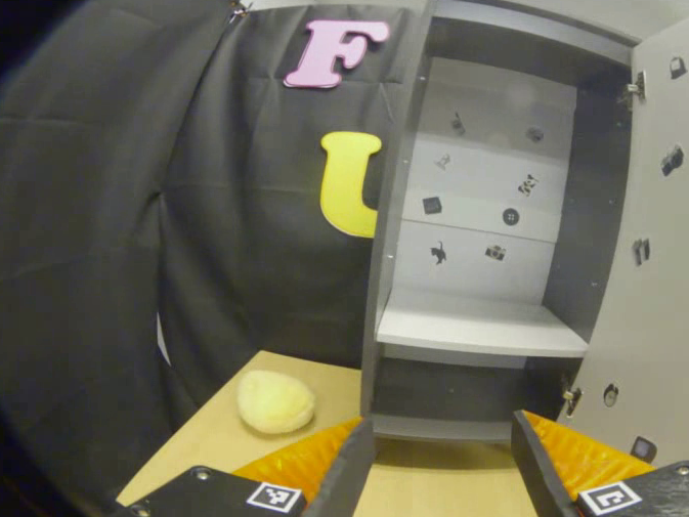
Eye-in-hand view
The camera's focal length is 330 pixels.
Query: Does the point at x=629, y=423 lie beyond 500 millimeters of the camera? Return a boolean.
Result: false
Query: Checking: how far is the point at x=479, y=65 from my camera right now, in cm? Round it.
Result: approximately 62 centimeters
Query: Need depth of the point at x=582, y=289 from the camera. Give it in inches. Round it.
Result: approximately 19 inches
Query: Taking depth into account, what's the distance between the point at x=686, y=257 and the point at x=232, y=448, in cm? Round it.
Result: approximately 89 centimeters
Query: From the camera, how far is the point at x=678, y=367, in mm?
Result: approximately 194 millimeters
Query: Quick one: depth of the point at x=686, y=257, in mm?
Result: approximately 212 millimeters
